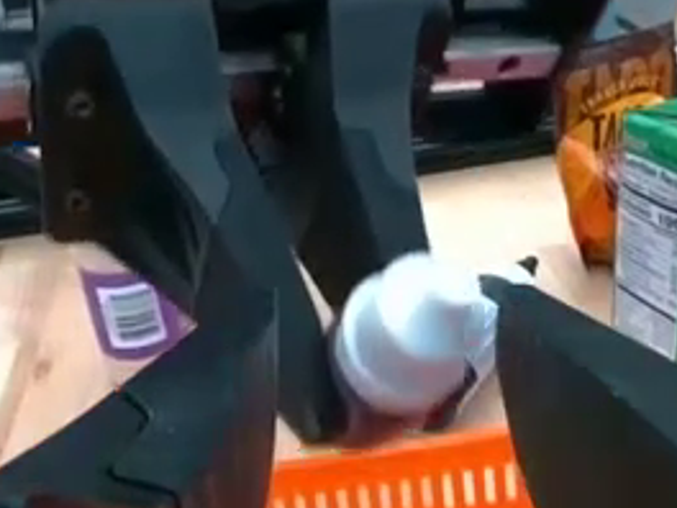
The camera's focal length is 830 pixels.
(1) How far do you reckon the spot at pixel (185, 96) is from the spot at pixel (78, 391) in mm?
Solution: 303
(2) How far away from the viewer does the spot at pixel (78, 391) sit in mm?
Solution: 413
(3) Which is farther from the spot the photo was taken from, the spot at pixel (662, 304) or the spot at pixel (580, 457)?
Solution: spot at pixel (662, 304)
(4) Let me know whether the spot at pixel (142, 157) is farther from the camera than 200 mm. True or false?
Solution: False
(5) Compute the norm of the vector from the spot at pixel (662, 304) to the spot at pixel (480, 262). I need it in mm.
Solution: 138
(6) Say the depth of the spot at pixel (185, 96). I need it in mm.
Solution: 145
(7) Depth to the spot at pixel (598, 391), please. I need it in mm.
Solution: 79
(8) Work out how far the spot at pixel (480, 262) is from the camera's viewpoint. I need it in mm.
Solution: 474
